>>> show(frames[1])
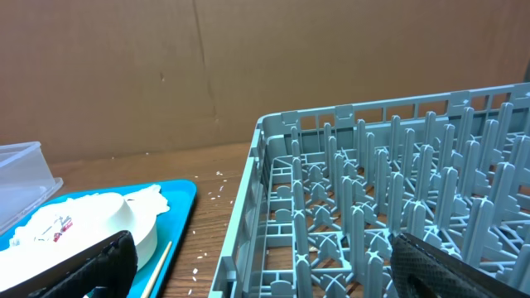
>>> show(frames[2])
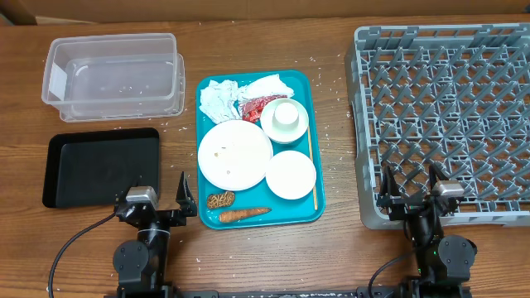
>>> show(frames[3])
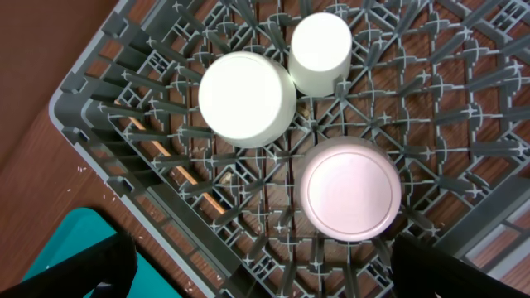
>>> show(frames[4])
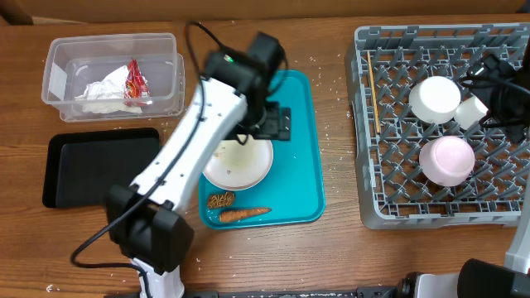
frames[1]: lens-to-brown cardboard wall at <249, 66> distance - 569 mm.
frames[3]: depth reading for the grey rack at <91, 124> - 390 mm.
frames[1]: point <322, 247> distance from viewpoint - 289 mm.
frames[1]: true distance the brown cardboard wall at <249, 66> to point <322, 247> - 406 mm.
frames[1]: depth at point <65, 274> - 64 mm.
